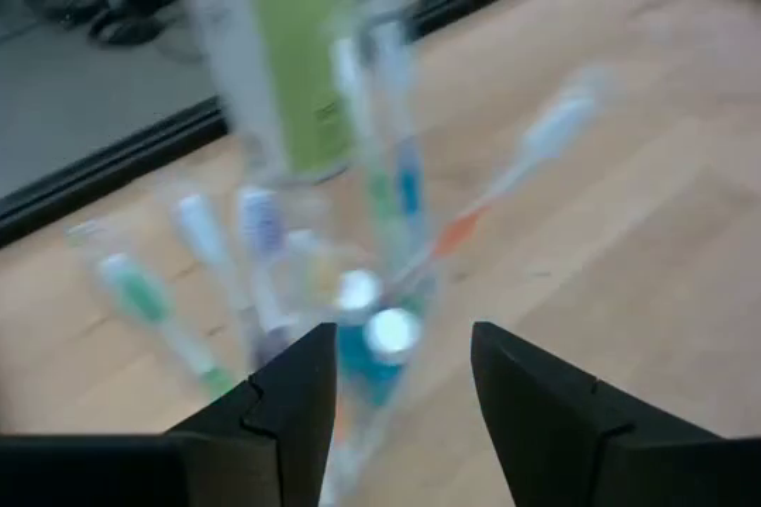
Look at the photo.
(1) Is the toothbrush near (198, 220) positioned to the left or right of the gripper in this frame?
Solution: Left.
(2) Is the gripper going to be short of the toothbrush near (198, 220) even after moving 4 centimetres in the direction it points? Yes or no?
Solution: Yes.
